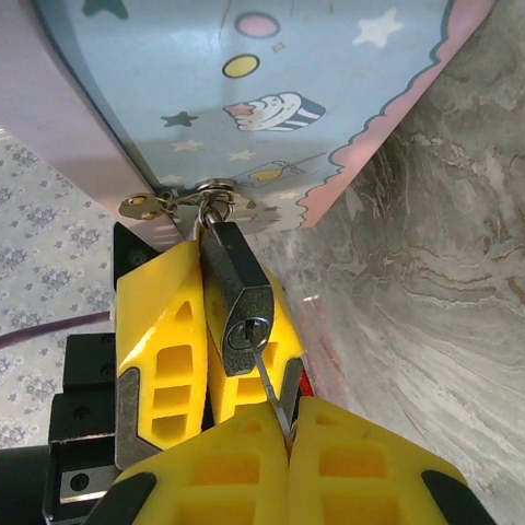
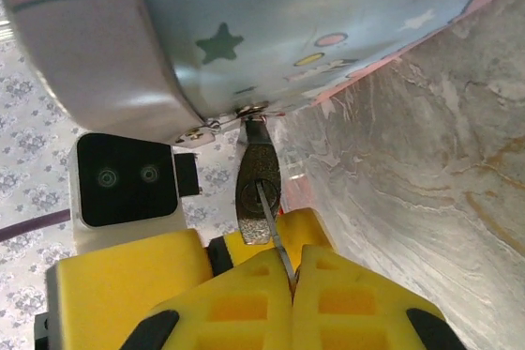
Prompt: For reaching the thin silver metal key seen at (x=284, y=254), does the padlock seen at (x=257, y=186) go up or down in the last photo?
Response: Down

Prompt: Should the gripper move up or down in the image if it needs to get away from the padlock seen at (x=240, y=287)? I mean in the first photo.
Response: Down

